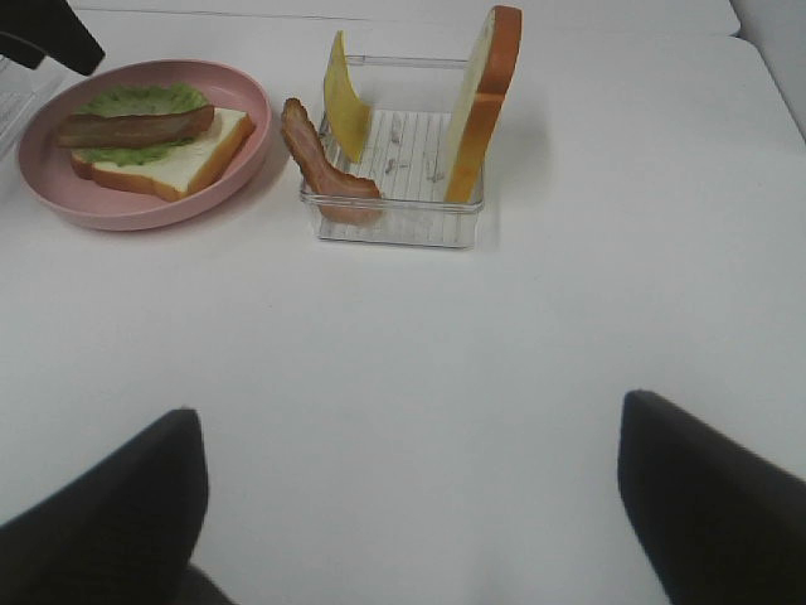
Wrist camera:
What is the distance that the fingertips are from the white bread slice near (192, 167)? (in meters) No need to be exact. about 0.44 m
